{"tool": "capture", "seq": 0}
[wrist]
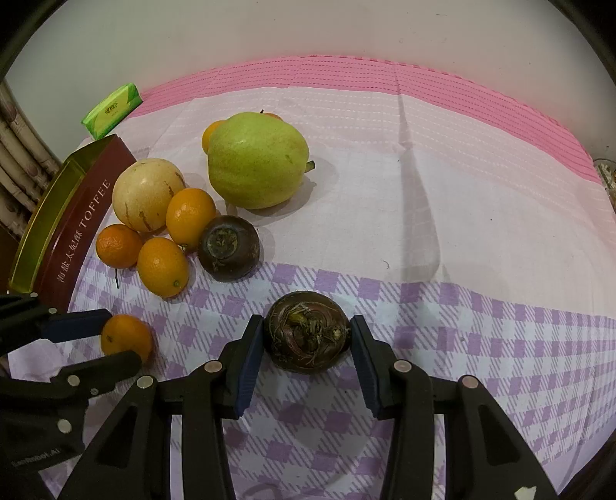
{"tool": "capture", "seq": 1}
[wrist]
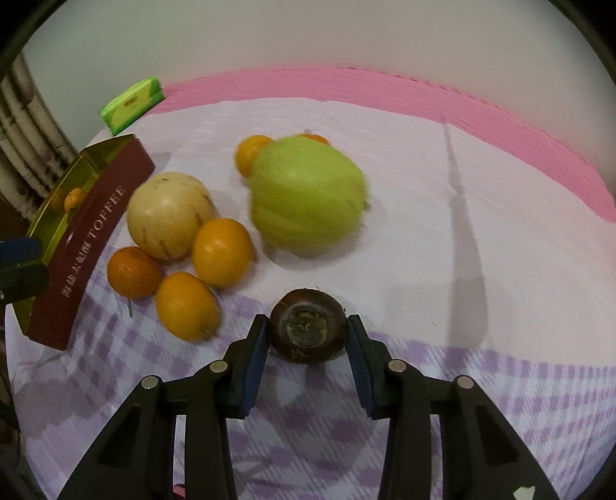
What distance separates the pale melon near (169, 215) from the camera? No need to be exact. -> Around 0.12 metres.
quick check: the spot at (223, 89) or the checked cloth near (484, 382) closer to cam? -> The checked cloth near (484, 382).
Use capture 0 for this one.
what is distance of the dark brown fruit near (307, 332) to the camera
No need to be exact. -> Around 0.10 metres.
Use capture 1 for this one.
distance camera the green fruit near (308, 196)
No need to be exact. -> Around 0.10 metres.
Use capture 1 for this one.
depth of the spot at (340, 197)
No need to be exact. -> Around 0.10 metres.
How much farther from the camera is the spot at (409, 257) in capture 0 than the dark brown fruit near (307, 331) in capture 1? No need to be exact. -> 0.03 metres.
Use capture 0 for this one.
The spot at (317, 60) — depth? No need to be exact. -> Around 0.28 metres.
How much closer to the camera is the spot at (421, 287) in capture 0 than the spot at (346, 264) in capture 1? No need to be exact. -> 0.02 metres.
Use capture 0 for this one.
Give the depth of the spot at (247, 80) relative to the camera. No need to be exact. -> Around 0.27 metres.
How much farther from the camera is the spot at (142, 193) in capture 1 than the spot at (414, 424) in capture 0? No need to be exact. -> 0.07 metres.
